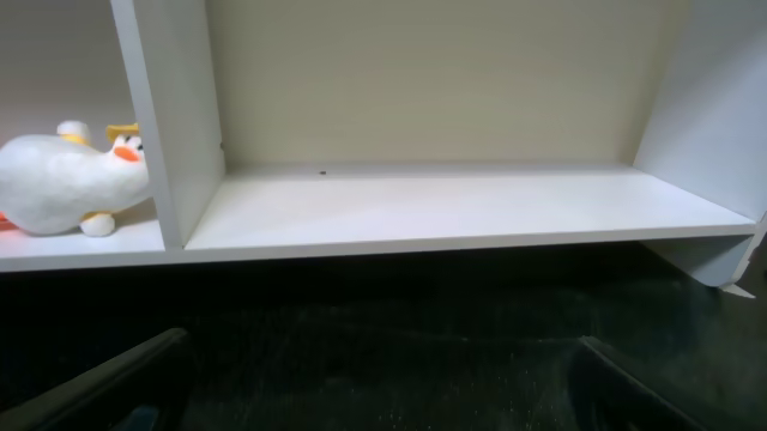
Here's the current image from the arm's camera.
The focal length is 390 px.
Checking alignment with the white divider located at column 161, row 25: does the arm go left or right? left
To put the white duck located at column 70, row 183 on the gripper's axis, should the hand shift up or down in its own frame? down
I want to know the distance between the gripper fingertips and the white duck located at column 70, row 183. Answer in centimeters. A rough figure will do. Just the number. 30
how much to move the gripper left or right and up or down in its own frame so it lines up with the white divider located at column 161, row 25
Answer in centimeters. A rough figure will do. 16 left; 6 up
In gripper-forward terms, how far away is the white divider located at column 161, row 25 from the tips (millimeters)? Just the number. 227
